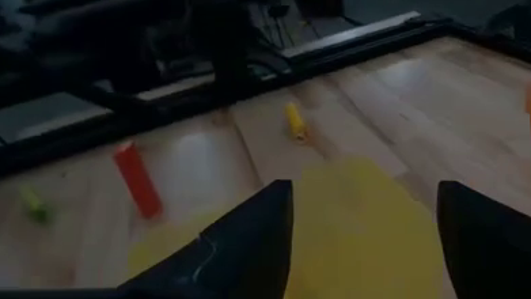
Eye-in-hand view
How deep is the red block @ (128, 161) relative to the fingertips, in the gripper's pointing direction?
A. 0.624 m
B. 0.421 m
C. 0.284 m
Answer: C
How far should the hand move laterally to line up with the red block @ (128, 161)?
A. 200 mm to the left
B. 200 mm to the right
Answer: A
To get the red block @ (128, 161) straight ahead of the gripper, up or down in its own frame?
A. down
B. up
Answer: A
